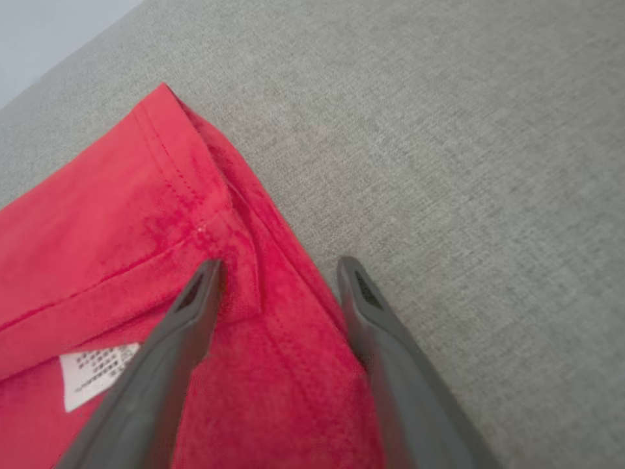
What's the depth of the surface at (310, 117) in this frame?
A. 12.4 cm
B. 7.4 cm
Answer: A
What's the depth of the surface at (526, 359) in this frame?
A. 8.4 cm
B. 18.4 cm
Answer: A
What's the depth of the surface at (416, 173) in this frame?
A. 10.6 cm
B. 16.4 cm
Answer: A
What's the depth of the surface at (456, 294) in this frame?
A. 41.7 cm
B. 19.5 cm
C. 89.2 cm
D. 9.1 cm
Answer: D
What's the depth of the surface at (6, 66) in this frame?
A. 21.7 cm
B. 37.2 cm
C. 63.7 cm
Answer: B
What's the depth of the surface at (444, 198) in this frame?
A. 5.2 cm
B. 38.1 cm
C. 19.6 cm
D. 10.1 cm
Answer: D
